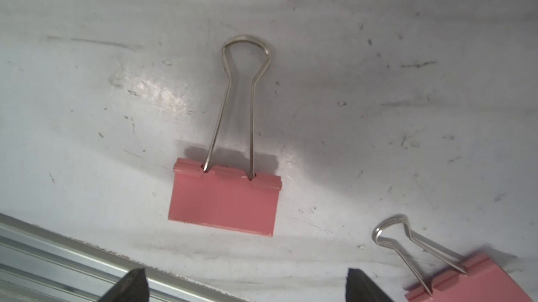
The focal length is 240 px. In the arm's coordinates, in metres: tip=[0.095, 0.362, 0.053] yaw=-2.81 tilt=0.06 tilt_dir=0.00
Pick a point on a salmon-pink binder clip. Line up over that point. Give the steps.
Salmon-pink binder clip: pixel (224, 204)
Spot straight below the gripper: (251, 237)
Gap right in the image ≈ -0.014 m
Gap up in the image ≈ 0.015 m
Image right, in the arm's axes = (cos(yaw), sin(yaw)) = (cos(-2.81), sin(-2.81)) = (-0.946, -0.326)
Image up, in the arm's axes = (-sin(yaw), cos(yaw)) = (0.326, -0.946)
Move = gap right × image right + gap up × image up = -0.014 × (-0.946, -0.326) + 0.015 × (0.326, -0.946) = (0.018, -0.010) m
Target = tip + move = (0.095, 0.362) + (0.018, -0.010) = (0.113, 0.352) m
Length of the move = √(0.018² + (-0.010)²) = 0.021 m
Lined up before the move (within 0.02 m)? 0.021 ≥ 0.02, so no
